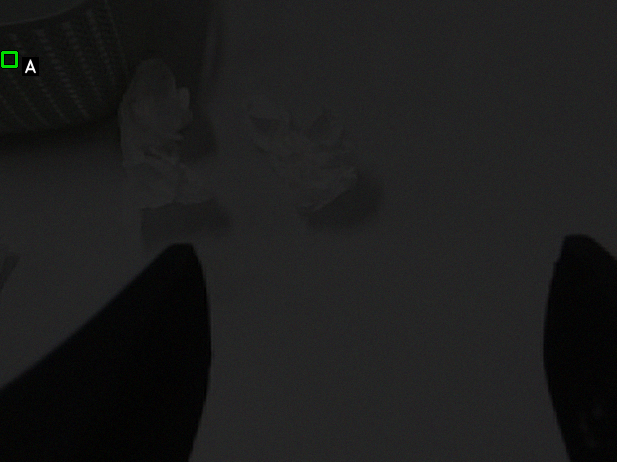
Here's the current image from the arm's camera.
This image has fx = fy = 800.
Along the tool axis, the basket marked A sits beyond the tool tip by 0.253 m.
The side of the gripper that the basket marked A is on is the left.
